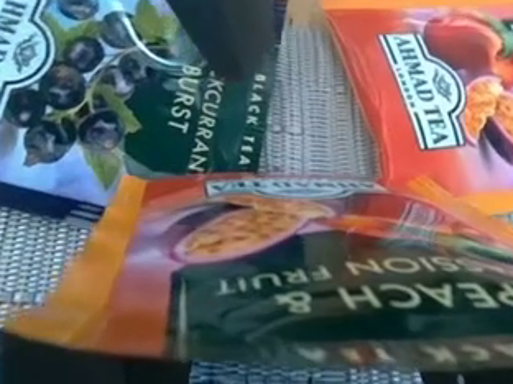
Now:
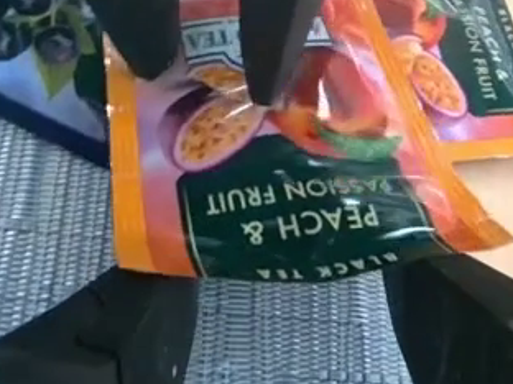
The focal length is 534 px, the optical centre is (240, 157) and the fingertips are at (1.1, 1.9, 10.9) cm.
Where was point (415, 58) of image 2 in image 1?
[496, 98]
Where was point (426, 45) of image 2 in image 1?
[507, 84]
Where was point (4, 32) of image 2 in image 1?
[47, 132]
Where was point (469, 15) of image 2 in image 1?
out of view
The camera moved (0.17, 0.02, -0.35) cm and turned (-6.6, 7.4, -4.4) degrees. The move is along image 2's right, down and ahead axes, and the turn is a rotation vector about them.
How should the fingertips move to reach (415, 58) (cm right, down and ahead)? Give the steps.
In image 1: (496, 98)
Lens distortion: small, but the shift is too small to rely on once the turn is undone
Depth ≈ 13.6 cm
Right of the camera = (x − centre x) × depth ÷ focal length = (415 − 240) × 13.6 ÷ 534 = 4.5 cm
Down from the camera = (y − centre y) × depth ÷ focal length = (58 − 157) × 13.6 ÷ 534 = -2.5 cm
From the fingertips = (right, down, depth) − fingertips = (4.5, -2.5, 13.6) − (1.1, 1.9, 10.9) = (3.4, -4.4, 2.7) cm
Would closing now pinch that exact spot? no
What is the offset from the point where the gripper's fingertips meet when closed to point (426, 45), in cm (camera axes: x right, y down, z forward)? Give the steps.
In image 1: (507, 84)
Lens distortion: small
With the camera's turn undone = (507, 84) rotated by (6.6, -7.4, 4.4) degrees = (437, 43)
Parallax in x = 437 − 426 = 11 px
Pixels from centre = 437 − 240 = 197 px
Depth = (focal length × move right − pixels from centre × move ahead) ÷ parallax = (534 × 0.17 − 197 × (-0.35)) ÷ 11 = (90.78 − (-68.95)) ÷ 11 = 159.73 ÷ 11 = 14.5 cm
Right of the camera = (x − centre x) × depth ÷ focal length = (426 − 240) × 14.5 ÷ 534 = 5.1 cm
Down from the camera = (y − centre y) × depth ÷ focal length = (45 − 157) × 14.5 ÷ 534 = -3.0 cm
From the fingertips = (right, down, depth) − fingertips = (5.1, -3.0, 14.5) − (1.1, 1.9, 10.9) = (4.0, -4.9, 3.6) cm
Would closing now pinch that exact spot? no
